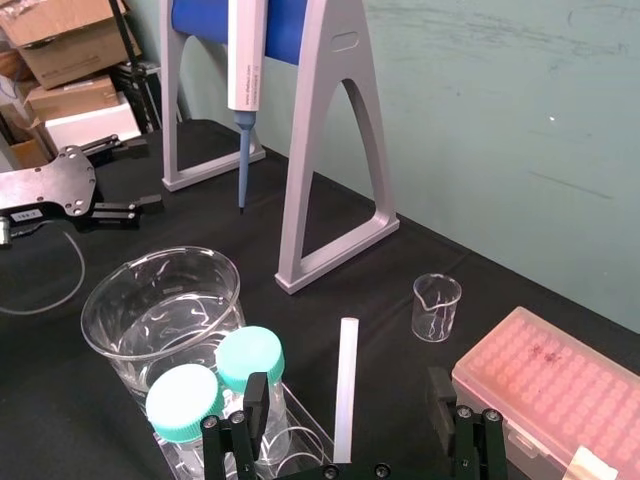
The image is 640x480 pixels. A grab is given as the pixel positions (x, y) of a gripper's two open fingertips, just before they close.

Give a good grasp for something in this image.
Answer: [[398, 306], [467, 321]]

